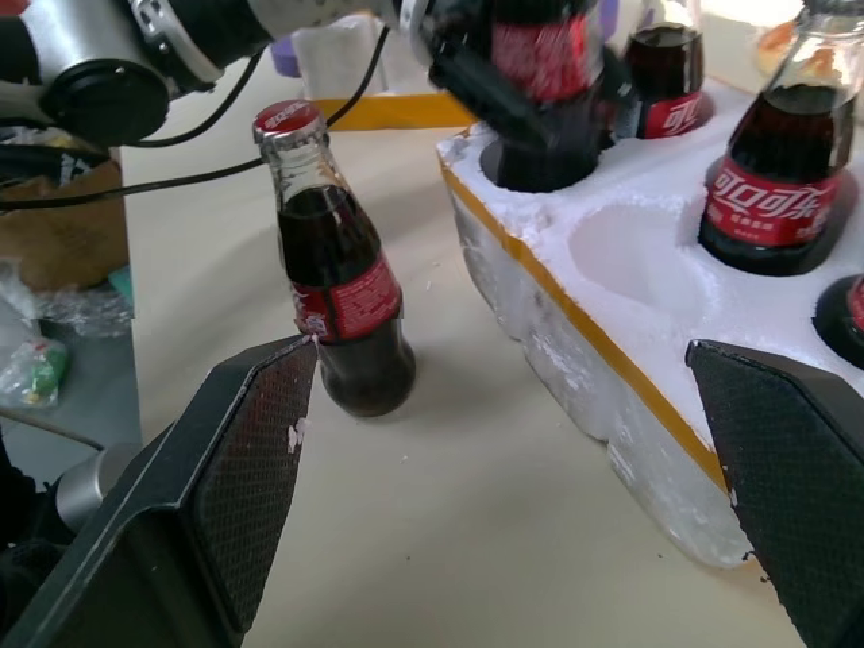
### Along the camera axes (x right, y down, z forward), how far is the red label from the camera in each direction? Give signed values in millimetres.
(138, -48, 222)

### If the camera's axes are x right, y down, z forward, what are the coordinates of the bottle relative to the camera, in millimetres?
(-36, -15, 244)

